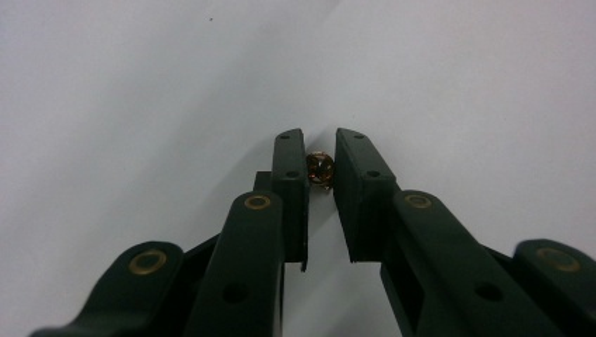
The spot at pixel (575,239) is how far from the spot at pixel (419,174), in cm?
Approximately 6.0 cm.
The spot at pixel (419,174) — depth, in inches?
Approximately 4.4 in.
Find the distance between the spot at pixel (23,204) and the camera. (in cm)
11.6 cm from the camera.
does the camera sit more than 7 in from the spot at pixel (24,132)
No
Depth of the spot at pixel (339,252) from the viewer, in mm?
Somewhere near 112 mm.
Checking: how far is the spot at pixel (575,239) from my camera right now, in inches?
4.3 in or so.
